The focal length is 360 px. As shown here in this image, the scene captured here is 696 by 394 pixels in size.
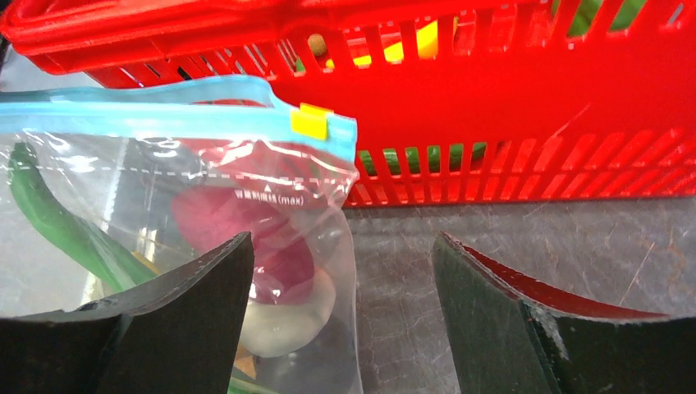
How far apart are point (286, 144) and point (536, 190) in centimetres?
22.2

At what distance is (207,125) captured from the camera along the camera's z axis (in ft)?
0.454

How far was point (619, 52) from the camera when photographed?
5.77 inches

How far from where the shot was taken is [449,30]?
0.140m

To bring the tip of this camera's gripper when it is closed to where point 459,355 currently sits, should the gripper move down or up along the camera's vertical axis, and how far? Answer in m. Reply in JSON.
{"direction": "down", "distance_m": 0.034}

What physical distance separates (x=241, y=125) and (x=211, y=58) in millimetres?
54

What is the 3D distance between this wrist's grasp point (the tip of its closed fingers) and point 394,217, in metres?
0.190

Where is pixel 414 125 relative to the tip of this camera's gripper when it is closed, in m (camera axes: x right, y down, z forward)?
(0.040, -0.058, 0.051)

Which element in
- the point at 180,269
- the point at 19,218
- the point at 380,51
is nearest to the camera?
the point at 180,269

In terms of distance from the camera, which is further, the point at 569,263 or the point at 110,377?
the point at 569,263

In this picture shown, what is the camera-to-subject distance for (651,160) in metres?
0.228

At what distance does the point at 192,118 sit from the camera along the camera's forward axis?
13.8 centimetres

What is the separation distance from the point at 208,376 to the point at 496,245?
0.859 feet

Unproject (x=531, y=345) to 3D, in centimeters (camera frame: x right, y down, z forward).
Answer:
(3.7, 2.9, 7.1)

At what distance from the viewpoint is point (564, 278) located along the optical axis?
277 millimetres

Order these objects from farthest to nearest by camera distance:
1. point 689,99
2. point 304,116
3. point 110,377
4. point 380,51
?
1. point 689,99
2. point 380,51
3. point 304,116
4. point 110,377

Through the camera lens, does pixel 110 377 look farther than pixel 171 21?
No

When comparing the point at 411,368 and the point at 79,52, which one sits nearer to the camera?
the point at 79,52

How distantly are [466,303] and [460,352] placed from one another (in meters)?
0.019

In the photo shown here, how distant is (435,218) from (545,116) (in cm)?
15.0

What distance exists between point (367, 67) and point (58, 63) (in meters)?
0.145

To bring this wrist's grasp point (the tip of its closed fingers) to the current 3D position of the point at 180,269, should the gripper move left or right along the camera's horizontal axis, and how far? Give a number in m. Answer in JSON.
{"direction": "left", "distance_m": 0.047}

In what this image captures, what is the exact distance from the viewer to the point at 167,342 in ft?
0.254

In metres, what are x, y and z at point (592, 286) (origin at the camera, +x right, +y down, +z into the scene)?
(0.189, 0.068, 0.269)

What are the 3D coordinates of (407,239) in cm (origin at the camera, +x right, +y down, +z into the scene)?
(5.5, 3.7, 32.2)

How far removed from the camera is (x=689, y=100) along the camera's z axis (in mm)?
175

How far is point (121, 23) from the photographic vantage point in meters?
0.144
